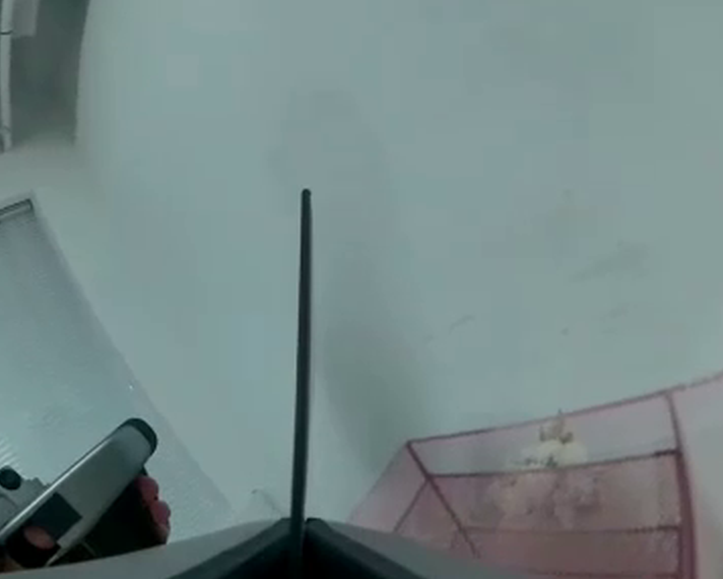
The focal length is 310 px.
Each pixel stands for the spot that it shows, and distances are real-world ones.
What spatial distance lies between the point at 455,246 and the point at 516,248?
0.255ft

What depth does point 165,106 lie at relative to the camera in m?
0.57

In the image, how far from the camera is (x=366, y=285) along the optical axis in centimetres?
49.8

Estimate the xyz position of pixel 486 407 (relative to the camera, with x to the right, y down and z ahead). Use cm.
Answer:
(19.6, 16.9, 43.9)

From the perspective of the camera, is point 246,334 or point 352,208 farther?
point 246,334

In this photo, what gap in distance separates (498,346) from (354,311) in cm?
22.7

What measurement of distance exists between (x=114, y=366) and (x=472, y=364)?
1.07m

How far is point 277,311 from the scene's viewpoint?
1.907 ft

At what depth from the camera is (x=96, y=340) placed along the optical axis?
0.81m

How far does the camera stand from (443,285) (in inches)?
17.50

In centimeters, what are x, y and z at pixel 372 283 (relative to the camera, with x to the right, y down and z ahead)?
(1.8, -1.0, 49.3)

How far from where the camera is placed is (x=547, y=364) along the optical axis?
39.0cm

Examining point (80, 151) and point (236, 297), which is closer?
point (236, 297)

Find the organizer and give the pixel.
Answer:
[661, 490]

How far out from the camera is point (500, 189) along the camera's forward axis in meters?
0.38

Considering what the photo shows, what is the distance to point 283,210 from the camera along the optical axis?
534 millimetres

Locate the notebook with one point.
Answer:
[305, 348]

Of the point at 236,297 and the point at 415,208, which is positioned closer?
the point at 415,208

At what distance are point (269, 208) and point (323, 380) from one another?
1.107 ft
